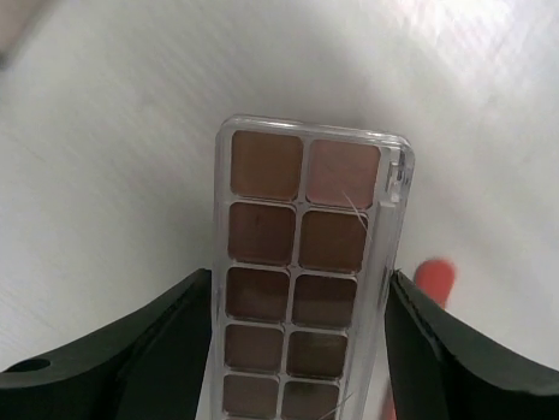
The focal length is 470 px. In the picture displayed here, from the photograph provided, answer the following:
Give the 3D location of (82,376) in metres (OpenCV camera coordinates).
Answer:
(-0.029, 0.024, 0.070)

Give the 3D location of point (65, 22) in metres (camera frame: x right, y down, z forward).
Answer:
(-0.074, -0.065, 0.172)

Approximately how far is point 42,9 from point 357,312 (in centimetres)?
14.9

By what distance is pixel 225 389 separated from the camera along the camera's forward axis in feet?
0.511

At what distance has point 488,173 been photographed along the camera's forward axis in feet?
0.552

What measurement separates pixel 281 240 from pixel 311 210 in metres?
0.013

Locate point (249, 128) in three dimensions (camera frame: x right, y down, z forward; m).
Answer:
(-0.008, -0.023, 0.132)

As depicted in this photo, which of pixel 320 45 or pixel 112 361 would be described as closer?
pixel 112 361

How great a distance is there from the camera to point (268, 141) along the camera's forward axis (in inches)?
5.20

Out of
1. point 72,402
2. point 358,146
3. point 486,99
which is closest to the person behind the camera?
point 72,402

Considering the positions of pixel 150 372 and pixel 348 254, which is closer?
pixel 150 372

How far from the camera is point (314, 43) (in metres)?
0.162

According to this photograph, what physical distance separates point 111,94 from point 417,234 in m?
0.126

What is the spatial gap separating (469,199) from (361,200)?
0.205 ft

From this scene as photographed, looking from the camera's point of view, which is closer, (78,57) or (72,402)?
(72,402)

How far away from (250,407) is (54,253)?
0.109m

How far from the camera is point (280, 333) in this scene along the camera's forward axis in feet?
0.492

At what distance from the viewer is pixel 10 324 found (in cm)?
22.2

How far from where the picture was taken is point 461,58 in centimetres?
15.7

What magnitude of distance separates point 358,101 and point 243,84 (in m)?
0.041

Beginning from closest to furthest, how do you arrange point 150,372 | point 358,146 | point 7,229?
point 150,372 < point 358,146 < point 7,229

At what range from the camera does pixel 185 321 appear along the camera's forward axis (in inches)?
4.50

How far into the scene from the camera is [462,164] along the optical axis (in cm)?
16.9
